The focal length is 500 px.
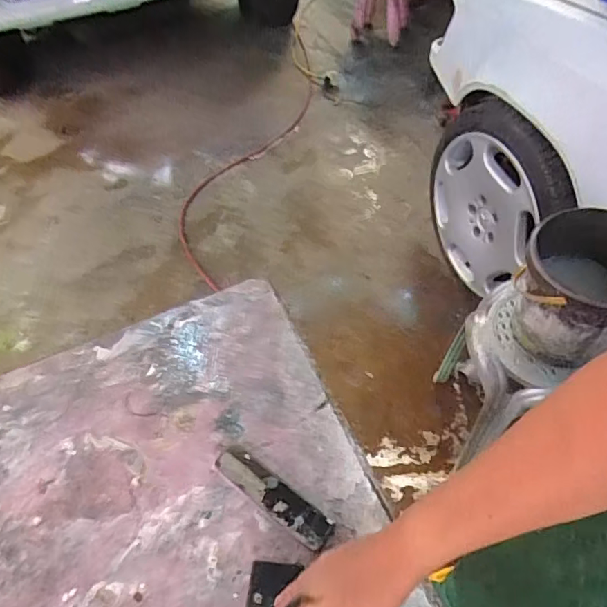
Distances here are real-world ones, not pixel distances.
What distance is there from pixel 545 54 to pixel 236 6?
1.621 meters

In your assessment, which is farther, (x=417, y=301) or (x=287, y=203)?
(x=287, y=203)

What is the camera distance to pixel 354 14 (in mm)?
2493

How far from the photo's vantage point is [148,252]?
5.864 ft

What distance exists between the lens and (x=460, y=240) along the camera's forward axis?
1.531 metres

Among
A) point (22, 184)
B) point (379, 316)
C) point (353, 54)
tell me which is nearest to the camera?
point (379, 316)

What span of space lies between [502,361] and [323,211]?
102.0 cm

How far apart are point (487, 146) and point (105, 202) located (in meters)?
1.400

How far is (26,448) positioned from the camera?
66.8cm

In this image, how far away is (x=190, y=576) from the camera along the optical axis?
1.824 ft

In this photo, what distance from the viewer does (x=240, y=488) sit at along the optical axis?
1.972 feet

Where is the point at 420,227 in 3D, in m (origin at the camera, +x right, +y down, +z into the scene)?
(0.414, -0.267, 1.770)

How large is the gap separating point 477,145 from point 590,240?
0.478 meters

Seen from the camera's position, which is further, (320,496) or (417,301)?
(417,301)

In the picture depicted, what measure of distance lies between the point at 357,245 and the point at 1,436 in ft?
4.222

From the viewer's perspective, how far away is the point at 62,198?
6.446 ft

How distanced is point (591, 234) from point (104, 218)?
1.629 metres

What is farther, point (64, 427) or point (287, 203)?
point (287, 203)

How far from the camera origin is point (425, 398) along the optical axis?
55.32 inches

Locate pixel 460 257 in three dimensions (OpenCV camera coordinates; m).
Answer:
(0.487, -0.143, 1.558)

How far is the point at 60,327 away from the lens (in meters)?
1.619

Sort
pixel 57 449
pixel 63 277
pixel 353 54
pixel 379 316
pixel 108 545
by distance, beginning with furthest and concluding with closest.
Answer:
pixel 353 54, pixel 63 277, pixel 379 316, pixel 57 449, pixel 108 545

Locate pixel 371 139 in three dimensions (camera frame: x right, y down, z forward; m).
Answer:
(0.281, -0.677, 2.068)
